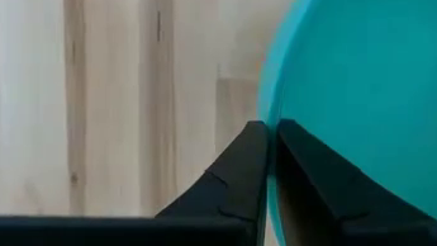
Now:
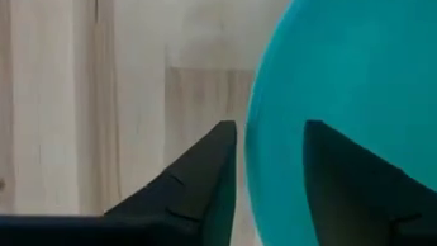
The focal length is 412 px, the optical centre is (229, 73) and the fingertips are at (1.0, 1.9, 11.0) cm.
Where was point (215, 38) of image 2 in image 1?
[260, 54]
